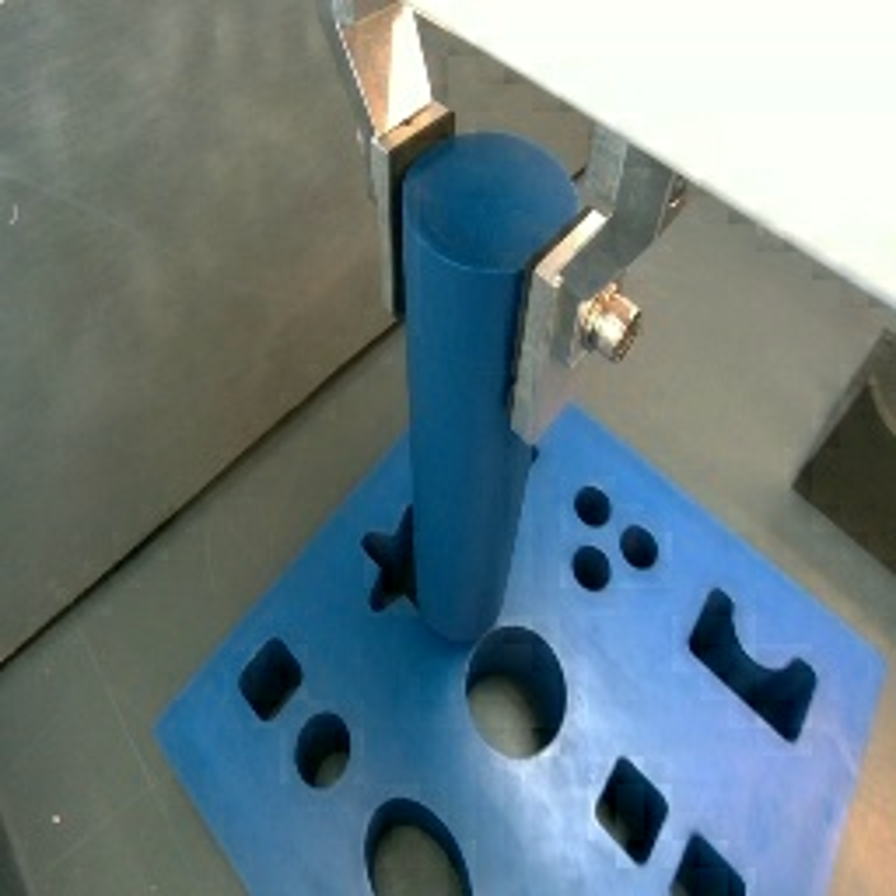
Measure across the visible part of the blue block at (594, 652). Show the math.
Physical size ≈ 29.5 cm
Edge pixels: (218, 652), (876, 652)
Apparent size = 876 - 218 = 658 px
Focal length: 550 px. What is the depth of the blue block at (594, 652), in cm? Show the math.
Depth = focal length × physical size / apparent size = 550 × 29.5 / 658 = 24.7 cm
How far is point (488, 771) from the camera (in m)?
0.220
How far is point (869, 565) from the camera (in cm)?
32.2
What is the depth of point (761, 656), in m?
0.244
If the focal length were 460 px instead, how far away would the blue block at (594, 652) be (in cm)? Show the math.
Depth = focal length × physical size / apparent size = 460 × 29.5 / 658 = 20.6 cm
